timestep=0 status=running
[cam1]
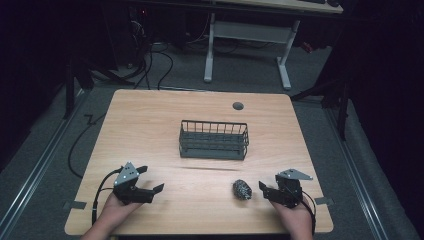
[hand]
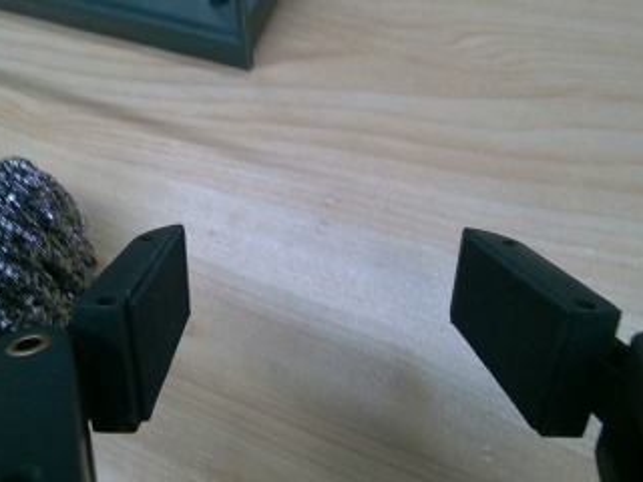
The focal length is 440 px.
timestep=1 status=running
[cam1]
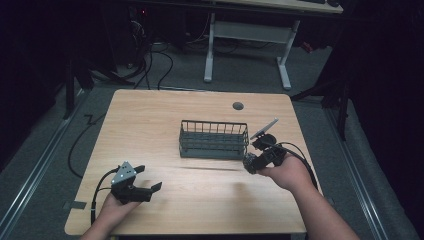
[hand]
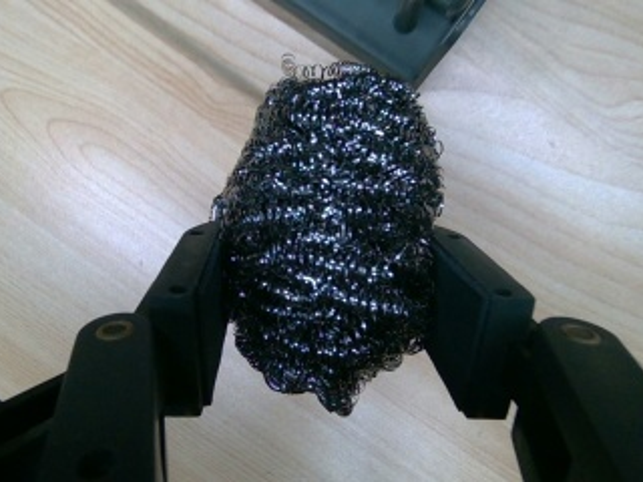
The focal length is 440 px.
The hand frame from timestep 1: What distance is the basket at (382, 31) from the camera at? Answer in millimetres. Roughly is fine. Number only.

186

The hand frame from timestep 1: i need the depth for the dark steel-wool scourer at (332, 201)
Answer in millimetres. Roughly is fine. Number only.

70

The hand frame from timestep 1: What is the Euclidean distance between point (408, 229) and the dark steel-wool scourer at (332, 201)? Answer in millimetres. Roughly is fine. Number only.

14

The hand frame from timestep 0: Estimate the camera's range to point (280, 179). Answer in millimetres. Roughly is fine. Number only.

155

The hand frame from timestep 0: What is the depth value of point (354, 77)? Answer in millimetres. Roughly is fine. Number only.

181

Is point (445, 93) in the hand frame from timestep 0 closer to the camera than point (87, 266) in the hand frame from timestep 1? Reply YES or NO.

YES.

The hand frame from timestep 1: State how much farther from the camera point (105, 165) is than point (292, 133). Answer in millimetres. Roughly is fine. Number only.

135

